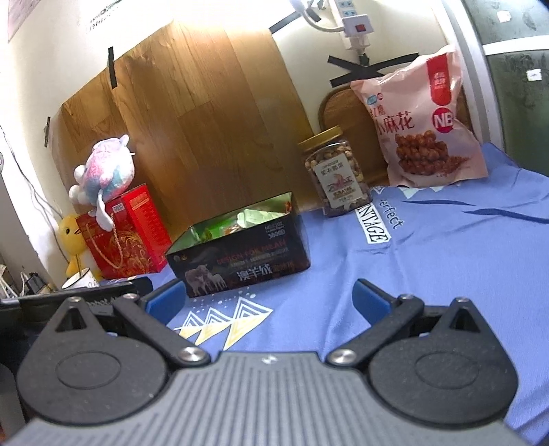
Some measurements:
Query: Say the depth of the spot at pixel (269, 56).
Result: roughly 0.440 m
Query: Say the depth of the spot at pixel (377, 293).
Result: roughly 0.098 m
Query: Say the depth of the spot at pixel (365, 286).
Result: roughly 0.109 m
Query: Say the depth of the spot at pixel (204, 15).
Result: roughly 0.409 m
